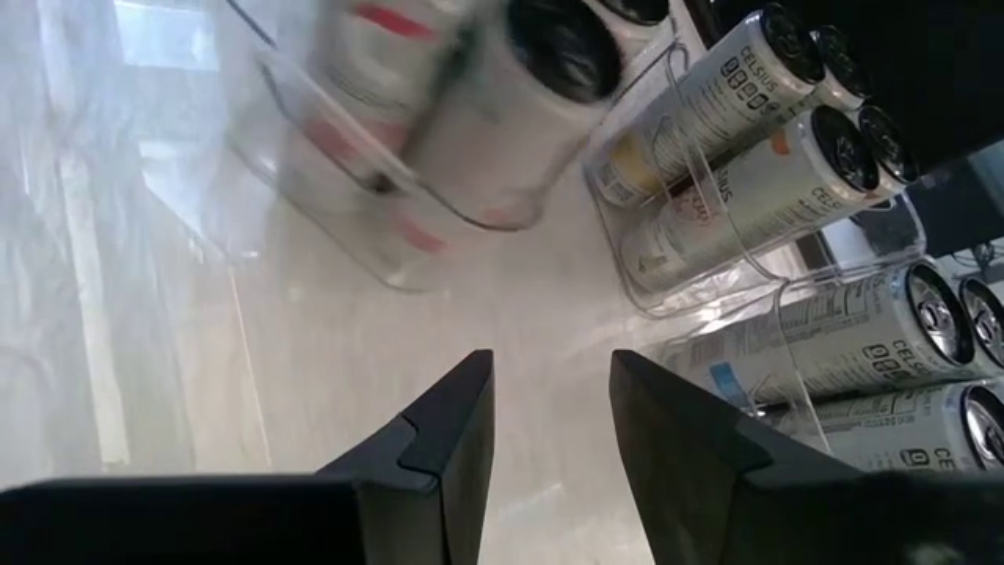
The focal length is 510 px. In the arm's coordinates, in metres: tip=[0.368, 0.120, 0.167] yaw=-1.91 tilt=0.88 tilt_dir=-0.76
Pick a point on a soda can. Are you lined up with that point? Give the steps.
Soda can: at (876, 335)
Going straight down, the gripper lands at: (370, 447)
Offset right in the picture ≈ 0.221 m
Offset up in the picture ≈ 0.054 m
Picture right, in the arm's axes = (cos(yaw), sin(yaw)) = (cos(-1.91), sin(-1.91)) = (-0.333, -0.943)
Picture up, in the arm's axes = (-sin(yaw), cos(yaw)) = (0.943, -0.333)
Move = offset right × picture right + offset up × picture up = 0.221 × (-0.333, -0.943) + 0.054 × (0.943, -0.333) = (-0.023, -0.226) m
Goal = tip + move = (0.368, 0.120) + (-0.023, -0.226) = (0.345, -0.106) m
Distance to move = √((-0.023)² + (-0.226)²) = 0.227 m
Lined up (within 0.02 m)? 0.227 ≥ 0.02, so no
